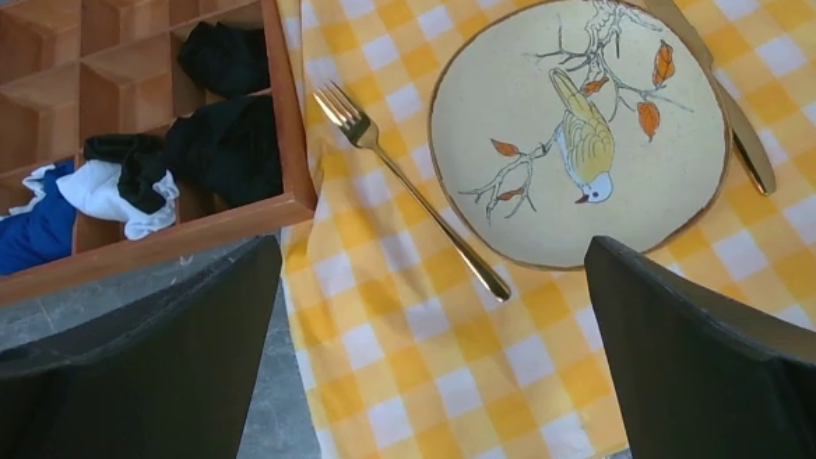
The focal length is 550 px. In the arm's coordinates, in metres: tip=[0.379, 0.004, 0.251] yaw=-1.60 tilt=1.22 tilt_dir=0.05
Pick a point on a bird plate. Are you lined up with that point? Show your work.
Bird plate: pixel (583, 135)
Spot straight below the gripper: (505, 319)
Offset right in the picture ~ 0.060 m
Offset up in the picture ~ 0.123 m
Picture right, in the arm's axes = (cos(yaw), sin(yaw)) = (cos(-1.60), sin(-1.60)) = (-0.029, -1.000)
Picture up, in the arm's axes = (-sin(yaw), cos(yaw)) = (1.000, -0.029)
Move = offset right * picture right + offset up * picture up = 0.060 * (-0.029, -1.000) + 0.123 * (1.000, -0.029) = (0.121, -0.064) m
Target = tip + move = (0.379, 0.004) + (0.121, -0.064) = (0.500, -0.060) m
Distance to move = sqrt(0.121**2 + (-0.064)**2) = 0.137 m
Lined up (within 0.02 m)? 0.137 >= 0.02, so no
